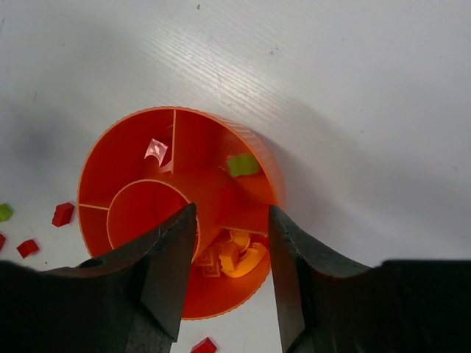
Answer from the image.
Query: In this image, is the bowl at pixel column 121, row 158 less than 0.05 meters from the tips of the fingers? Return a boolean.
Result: False
